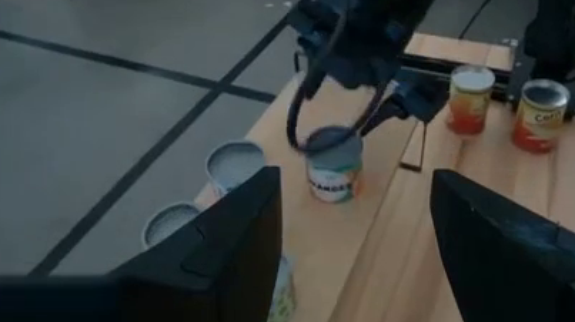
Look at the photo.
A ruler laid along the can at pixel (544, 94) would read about 5 inches.
